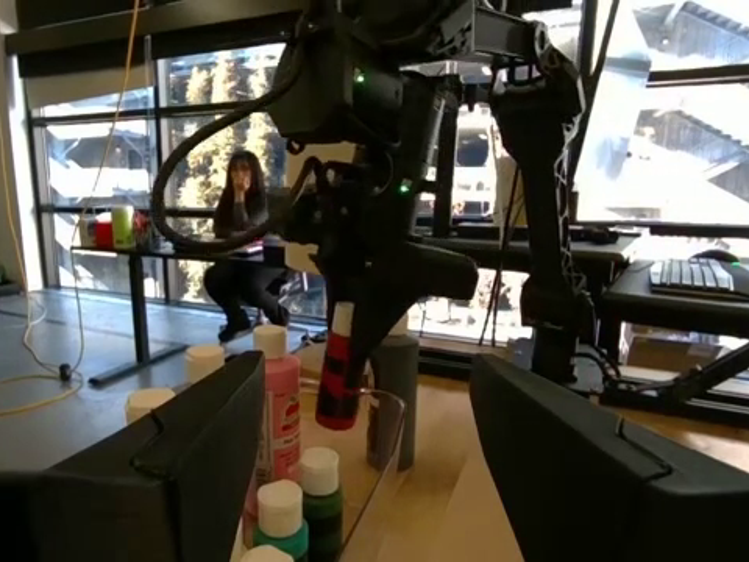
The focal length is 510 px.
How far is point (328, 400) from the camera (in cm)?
39.6
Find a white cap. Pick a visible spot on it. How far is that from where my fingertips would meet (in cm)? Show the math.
Where the fingertips would meet: pixel (366, 374), depth ≈ 11.0 cm
White cap: pixel (278, 497), depth ≈ 30.1 cm
Ahead = object depth - fingertip depth = 30.1 - 11.0 = 19.1 cm
Right of the fingertips ≈ -3.5 cm
Down from the fingertips ≈ 10.7 cm
Distance = sqrt(ahead^2 + right^2 + down^2) = sqrt(19.1^2 + (-3.5)^2 + 10.7^2) = 22.2 cm
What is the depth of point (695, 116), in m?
2.700
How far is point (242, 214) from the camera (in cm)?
282.0
